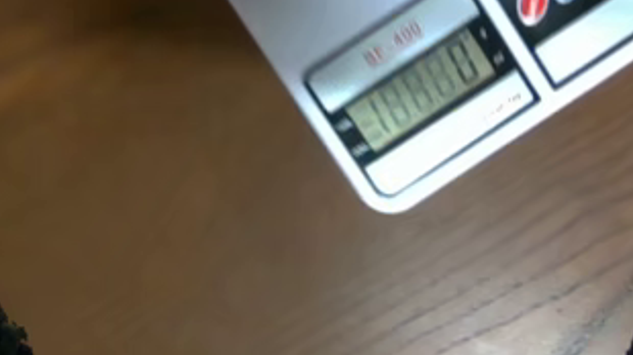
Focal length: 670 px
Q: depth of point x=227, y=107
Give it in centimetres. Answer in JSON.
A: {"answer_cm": 25.7}
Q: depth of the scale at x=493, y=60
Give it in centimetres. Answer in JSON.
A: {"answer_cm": 23.3}
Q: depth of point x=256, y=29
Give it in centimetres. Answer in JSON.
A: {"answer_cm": 23.1}
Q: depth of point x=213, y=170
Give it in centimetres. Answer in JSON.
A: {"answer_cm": 25.9}
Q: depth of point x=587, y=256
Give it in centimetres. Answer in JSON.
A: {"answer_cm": 25.3}
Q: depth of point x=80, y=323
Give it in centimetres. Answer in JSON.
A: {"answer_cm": 26.7}
